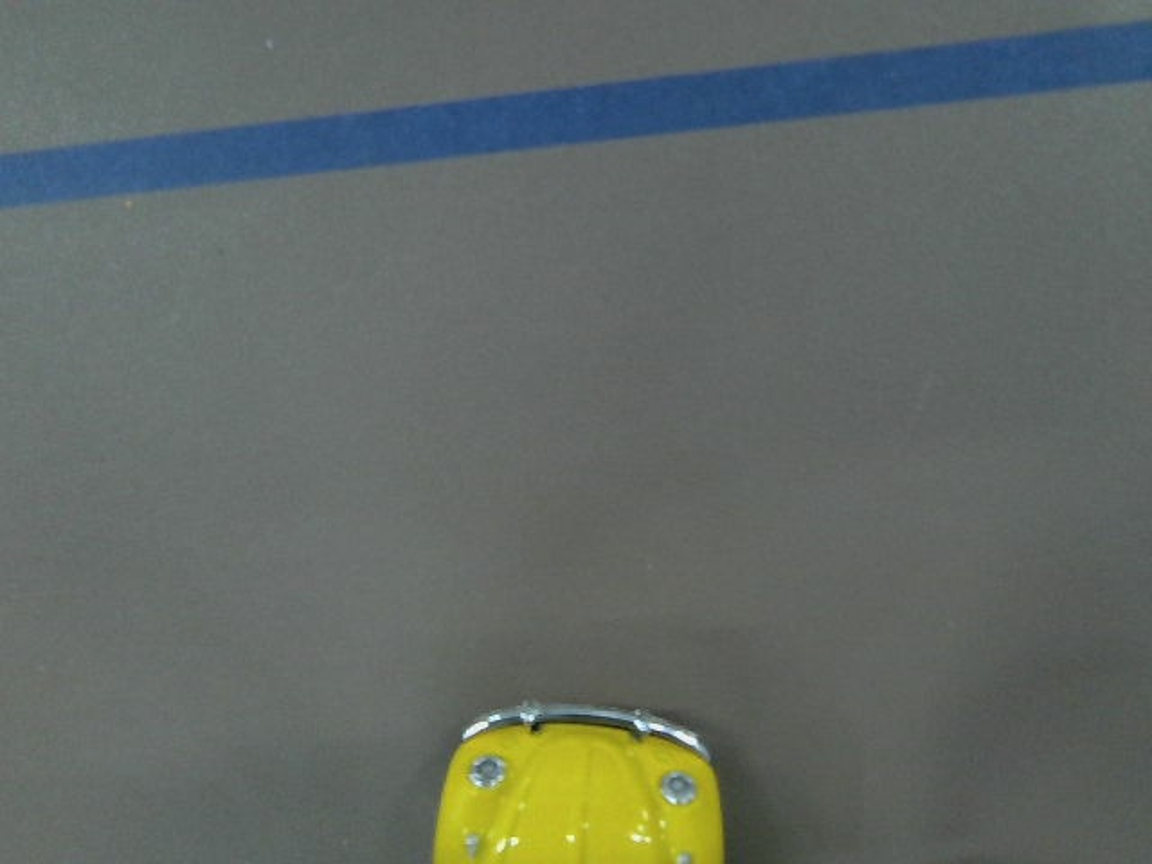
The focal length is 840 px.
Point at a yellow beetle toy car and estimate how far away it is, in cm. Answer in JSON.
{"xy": [553, 783], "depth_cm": 13.3}
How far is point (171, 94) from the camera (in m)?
0.15
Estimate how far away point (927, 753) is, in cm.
15.3
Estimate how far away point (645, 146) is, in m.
0.15
